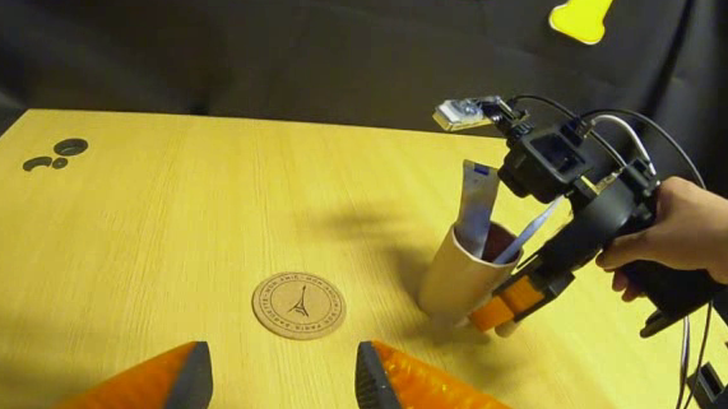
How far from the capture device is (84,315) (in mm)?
290

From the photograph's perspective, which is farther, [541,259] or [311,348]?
[311,348]

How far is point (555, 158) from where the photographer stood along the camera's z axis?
0.310 metres

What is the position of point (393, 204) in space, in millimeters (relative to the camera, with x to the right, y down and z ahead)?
(42, 0, 575)

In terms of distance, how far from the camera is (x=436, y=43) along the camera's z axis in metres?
0.638

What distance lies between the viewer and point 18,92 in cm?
46.0

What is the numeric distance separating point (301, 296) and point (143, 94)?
17.72 inches

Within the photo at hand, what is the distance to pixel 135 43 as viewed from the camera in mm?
488

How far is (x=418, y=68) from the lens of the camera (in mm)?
666

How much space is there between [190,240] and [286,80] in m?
0.351

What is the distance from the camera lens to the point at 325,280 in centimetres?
42.0

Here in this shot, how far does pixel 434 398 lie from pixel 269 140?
0.590 m

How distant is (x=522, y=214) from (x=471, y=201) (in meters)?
0.311

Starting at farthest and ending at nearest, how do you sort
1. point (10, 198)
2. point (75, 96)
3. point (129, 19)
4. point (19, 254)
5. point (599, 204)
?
1. point (75, 96)
2. point (129, 19)
3. point (10, 198)
4. point (19, 254)
5. point (599, 204)

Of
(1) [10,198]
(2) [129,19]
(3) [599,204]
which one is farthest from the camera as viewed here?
(2) [129,19]

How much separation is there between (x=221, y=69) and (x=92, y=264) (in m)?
0.393

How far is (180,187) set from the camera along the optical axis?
0.483 metres

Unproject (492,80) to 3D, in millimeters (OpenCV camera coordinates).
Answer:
(255, -259, 726)

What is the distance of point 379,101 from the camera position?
70.1cm

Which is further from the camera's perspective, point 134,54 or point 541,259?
point 134,54

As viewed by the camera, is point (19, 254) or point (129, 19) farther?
point (129, 19)

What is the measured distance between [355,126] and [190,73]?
32.1 centimetres

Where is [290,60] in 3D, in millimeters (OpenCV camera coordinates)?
(-110, -255, 594)
